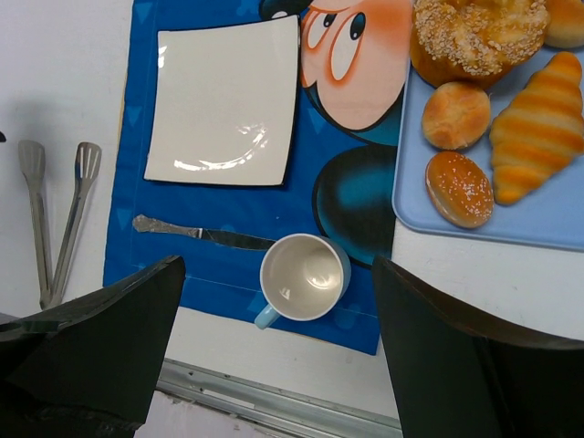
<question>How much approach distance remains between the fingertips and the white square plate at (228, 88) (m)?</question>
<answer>0.354 meters</answer>
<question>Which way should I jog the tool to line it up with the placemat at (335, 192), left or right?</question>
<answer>right</answer>
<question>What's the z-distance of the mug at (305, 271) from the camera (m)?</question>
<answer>0.422 meters</answer>
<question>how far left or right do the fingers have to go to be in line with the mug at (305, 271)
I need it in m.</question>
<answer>right 0.021 meters</answer>
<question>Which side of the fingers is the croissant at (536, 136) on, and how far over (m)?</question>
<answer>right 0.231 meters</answer>
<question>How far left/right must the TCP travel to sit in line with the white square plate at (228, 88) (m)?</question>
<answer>left 0.080 meters</answer>
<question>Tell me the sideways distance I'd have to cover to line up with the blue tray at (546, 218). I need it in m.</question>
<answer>right 0.265 meters</answer>
